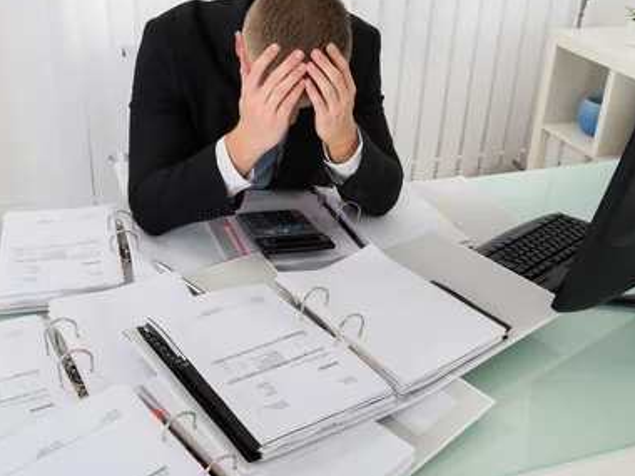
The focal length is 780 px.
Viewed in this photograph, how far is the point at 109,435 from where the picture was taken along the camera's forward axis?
86cm

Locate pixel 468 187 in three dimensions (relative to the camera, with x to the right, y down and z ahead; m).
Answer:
(0.32, -0.11, 1.64)

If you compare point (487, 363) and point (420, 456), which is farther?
point (487, 363)

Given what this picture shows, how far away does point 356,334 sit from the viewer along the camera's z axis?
1.06m

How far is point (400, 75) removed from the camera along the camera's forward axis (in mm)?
3029

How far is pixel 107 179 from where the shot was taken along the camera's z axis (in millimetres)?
2845

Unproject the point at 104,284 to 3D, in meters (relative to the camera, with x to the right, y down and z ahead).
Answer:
(-0.33, 0.07, 1.20)

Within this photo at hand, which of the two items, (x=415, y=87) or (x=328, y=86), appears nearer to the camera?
(x=328, y=86)

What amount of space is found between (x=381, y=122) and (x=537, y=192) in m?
0.37

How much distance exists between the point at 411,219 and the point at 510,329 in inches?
15.6

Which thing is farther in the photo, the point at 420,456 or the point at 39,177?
the point at 39,177

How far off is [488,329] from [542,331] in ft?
0.48

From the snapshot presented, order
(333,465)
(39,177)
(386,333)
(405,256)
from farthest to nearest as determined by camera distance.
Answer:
(39,177)
(405,256)
(386,333)
(333,465)

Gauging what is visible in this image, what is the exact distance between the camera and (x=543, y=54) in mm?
3191

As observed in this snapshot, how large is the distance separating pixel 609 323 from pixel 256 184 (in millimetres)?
707

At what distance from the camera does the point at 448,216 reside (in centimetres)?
153

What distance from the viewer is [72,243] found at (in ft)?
4.28

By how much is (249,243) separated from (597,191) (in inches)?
30.7

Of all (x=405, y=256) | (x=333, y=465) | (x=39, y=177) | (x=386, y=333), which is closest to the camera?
(x=333, y=465)

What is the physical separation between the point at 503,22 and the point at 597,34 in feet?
1.32

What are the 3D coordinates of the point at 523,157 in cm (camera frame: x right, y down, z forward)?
(91, -35, 344)

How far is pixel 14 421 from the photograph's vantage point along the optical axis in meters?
0.93

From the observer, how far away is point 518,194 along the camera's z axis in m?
1.63
